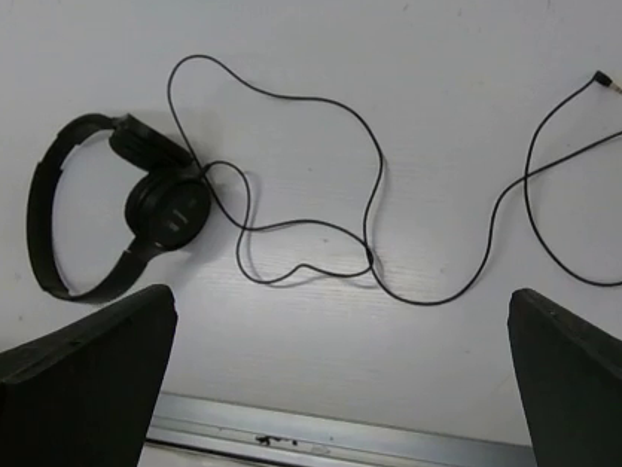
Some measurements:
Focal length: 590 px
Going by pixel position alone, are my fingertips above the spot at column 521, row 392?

yes

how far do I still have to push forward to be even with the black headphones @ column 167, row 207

8.7 in

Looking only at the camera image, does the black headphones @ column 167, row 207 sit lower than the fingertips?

no

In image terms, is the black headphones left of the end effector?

yes

